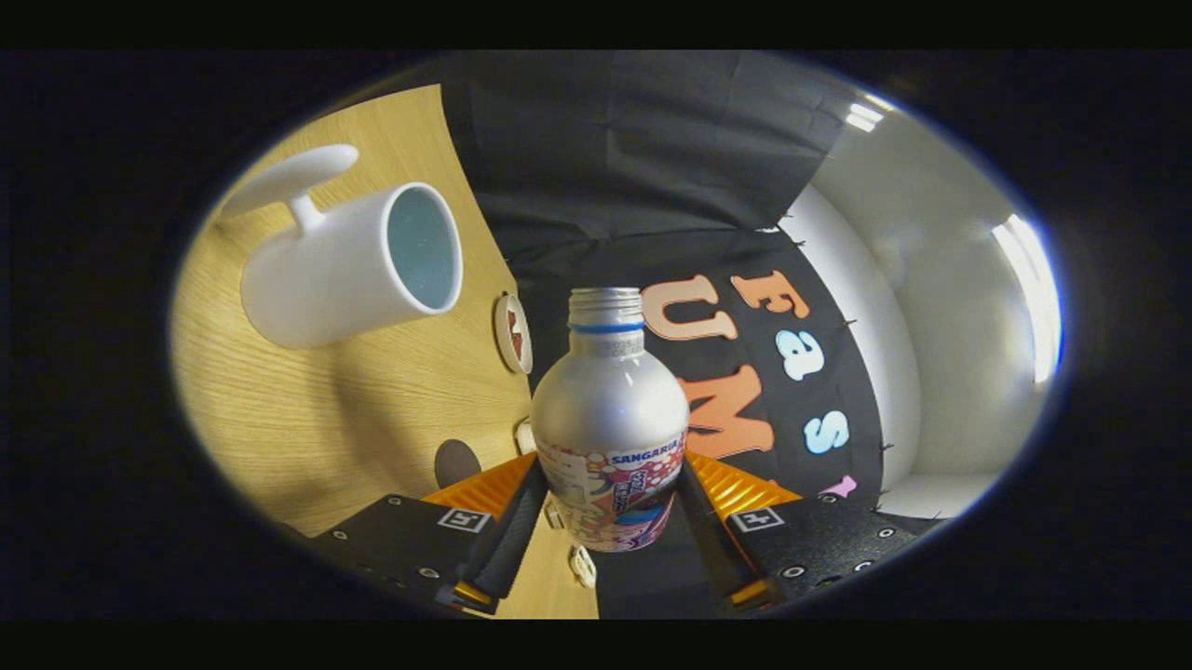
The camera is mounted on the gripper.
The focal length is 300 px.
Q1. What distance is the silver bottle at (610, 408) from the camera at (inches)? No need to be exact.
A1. 4

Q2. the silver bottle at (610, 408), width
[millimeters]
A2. 58

